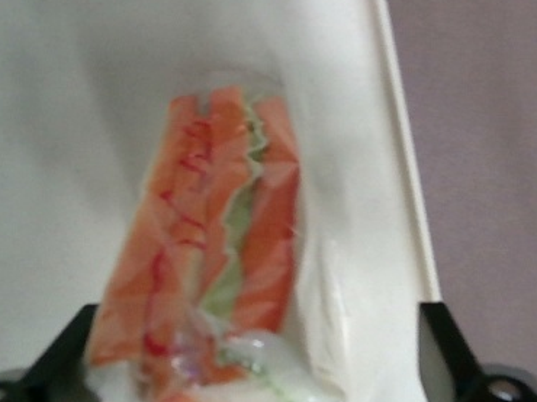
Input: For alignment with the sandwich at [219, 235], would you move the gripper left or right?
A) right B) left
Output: B)
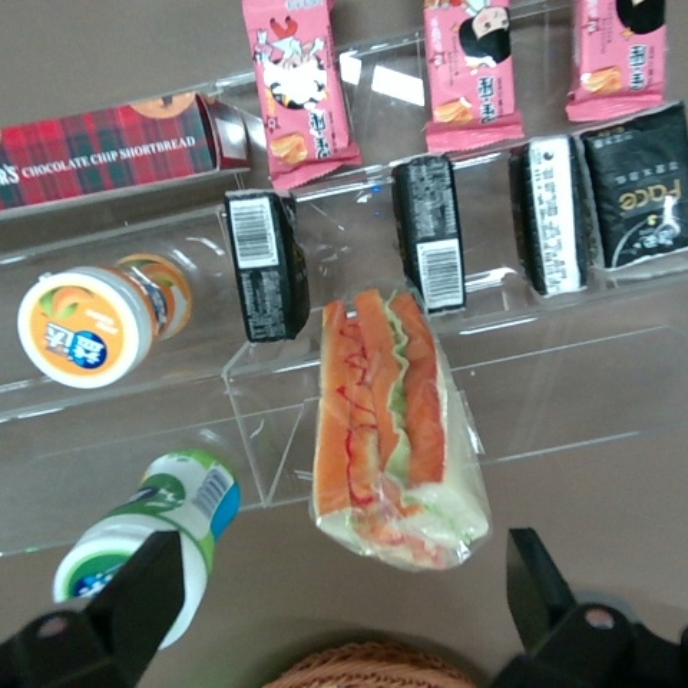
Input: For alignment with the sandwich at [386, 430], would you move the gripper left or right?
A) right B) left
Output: A)
